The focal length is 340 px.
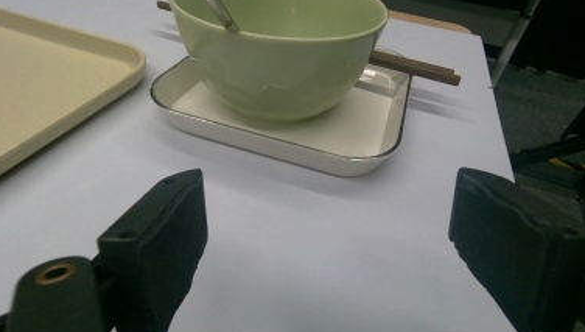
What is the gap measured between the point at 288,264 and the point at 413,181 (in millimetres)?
90

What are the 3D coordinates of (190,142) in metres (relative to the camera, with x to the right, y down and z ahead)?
(-0.059, -0.014, 0.198)

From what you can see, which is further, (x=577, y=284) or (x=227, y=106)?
(x=227, y=106)

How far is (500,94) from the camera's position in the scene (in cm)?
173.0

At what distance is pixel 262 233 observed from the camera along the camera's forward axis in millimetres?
157

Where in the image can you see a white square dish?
(297,136)

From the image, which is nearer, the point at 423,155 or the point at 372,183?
the point at 372,183

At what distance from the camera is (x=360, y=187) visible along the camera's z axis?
0.602 feet

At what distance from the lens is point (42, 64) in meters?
0.240

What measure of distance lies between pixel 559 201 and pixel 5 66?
149.4 cm

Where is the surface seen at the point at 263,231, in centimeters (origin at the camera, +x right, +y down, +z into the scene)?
(-1.3, 3.0, 15.8)

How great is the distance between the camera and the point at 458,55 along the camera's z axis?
0.330 metres

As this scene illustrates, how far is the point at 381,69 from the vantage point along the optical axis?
0.906 feet

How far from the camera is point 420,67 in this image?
0.240 metres

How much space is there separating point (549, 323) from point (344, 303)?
83mm

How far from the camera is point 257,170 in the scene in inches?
7.33

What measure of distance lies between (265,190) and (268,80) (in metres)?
0.056

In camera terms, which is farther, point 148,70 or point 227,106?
point 148,70
